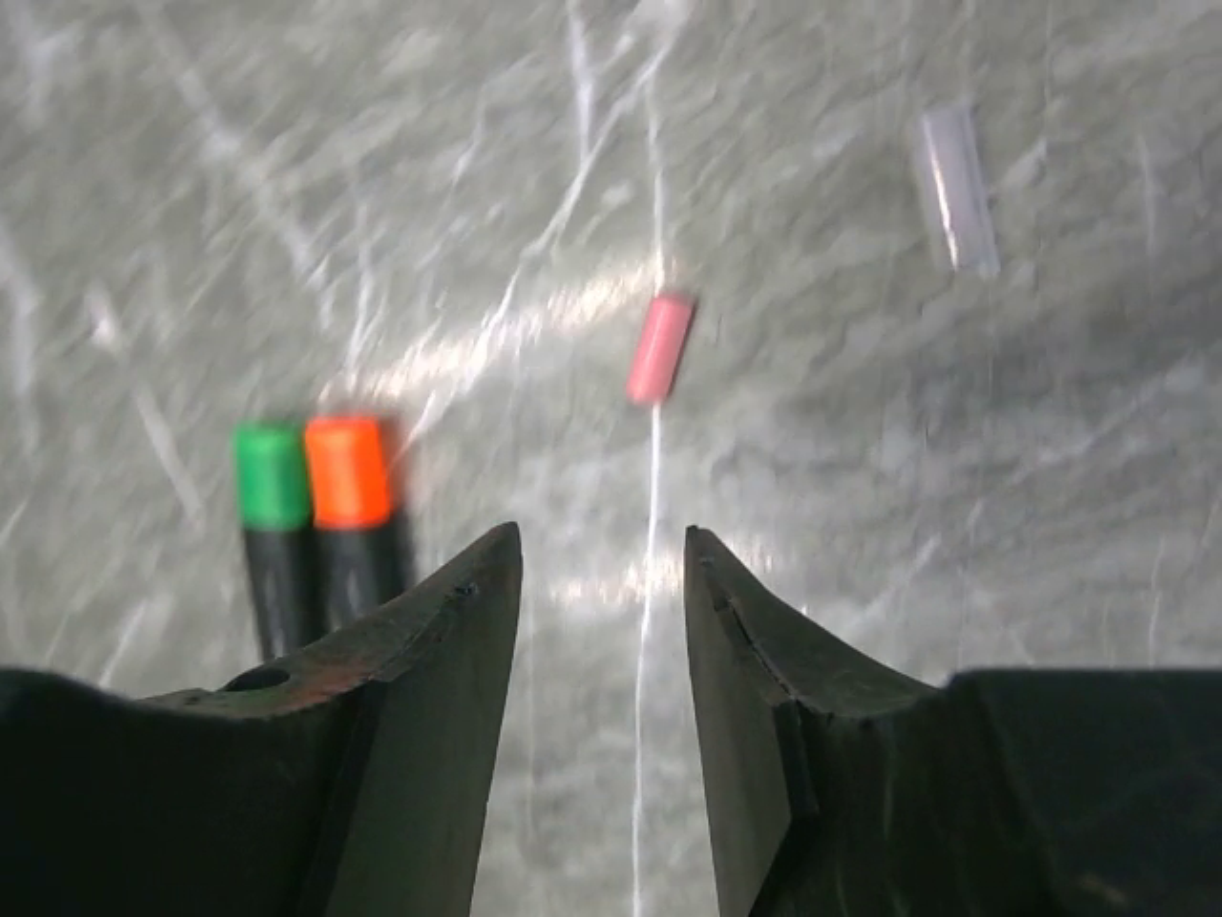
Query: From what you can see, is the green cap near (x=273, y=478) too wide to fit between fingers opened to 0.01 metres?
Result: Yes.
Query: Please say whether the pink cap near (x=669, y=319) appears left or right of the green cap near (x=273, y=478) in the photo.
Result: right
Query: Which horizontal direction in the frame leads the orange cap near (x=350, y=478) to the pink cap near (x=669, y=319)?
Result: right
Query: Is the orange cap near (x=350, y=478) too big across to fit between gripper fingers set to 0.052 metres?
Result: No.
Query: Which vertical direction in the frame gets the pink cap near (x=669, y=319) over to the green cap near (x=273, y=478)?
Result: down
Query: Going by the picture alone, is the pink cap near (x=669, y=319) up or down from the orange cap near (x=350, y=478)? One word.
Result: up
